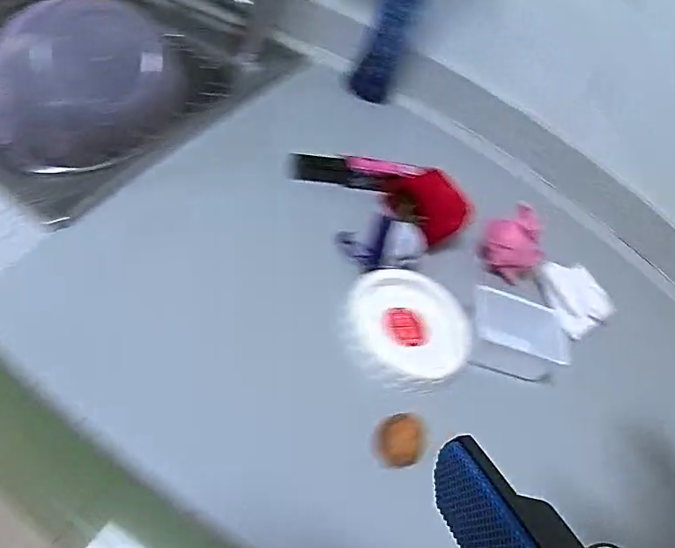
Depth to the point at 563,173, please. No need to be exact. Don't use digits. twenty-four inches
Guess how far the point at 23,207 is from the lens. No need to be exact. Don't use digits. fourteen inches
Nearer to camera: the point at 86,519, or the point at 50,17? the point at 50,17
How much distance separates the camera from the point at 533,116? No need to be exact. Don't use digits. twenty-four inches
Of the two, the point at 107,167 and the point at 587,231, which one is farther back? the point at 587,231
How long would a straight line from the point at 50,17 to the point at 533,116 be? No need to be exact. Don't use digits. twenty-one inches
